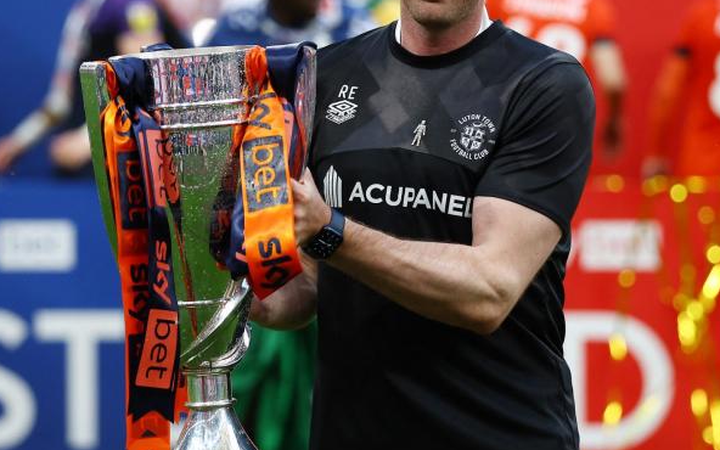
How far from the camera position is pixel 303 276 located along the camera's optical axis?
19.0ft

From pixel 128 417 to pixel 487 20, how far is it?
93 centimetres

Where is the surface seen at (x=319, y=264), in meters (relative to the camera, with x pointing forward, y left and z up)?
(5.73, 0.07, -0.07)

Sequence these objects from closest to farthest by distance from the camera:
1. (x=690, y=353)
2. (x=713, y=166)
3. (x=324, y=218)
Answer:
1. (x=324, y=218)
2. (x=690, y=353)
3. (x=713, y=166)

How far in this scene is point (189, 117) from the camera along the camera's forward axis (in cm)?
481

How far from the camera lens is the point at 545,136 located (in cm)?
534

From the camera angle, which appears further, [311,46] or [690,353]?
[690,353]

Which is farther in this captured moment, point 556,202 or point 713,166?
point 713,166

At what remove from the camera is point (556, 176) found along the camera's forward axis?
533 cm

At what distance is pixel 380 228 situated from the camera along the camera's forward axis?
17.7ft

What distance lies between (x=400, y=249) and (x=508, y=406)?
1.94 ft

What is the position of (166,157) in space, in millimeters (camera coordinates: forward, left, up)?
(4854, 276, 96)

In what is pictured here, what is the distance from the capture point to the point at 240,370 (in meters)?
10.00

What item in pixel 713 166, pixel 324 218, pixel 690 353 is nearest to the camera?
pixel 324 218

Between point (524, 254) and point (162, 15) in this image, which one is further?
point (162, 15)

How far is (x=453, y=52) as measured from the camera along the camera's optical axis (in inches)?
216

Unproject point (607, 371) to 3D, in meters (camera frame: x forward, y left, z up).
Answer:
(13.22, -0.96, -0.57)

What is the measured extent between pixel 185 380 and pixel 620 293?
806 cm

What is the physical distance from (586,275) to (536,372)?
7.77 metres

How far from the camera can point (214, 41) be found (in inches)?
418

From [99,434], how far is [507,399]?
8.29 m

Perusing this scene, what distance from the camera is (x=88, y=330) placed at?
1360cm

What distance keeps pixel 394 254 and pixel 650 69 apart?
1396 centimetres
